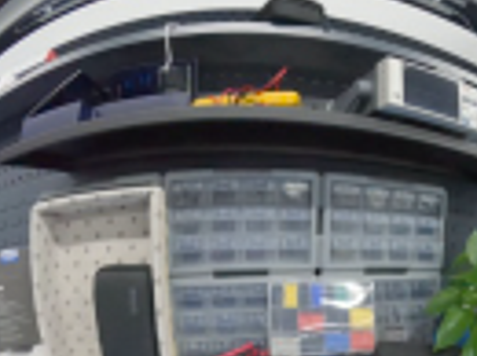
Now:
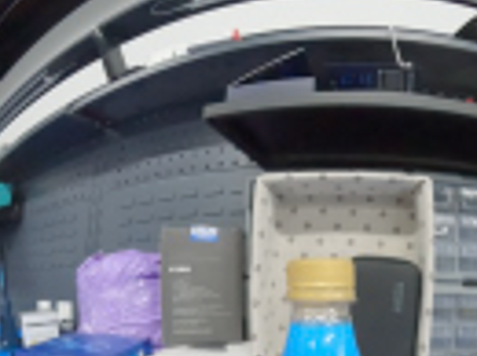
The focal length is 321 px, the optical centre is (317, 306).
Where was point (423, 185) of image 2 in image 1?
[151, 195]
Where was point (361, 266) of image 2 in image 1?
[101, 277]
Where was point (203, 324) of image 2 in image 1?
[17, 331]
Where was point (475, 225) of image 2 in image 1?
[224, 218]
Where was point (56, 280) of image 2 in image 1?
out of view
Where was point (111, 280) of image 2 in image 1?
out of view
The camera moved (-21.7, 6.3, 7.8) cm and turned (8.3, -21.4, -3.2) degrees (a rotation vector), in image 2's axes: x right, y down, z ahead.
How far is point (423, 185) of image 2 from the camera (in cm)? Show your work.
Same point in image 1: (151, 195)
Lens distortion: too large to triangulate
Depth by eye ≈ 41.1 cm
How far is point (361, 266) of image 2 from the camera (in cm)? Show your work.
Same point in image 1: (101, 277)
Lens distortion: too large to triangulate
Depth by eye ≈ 42.8 cm
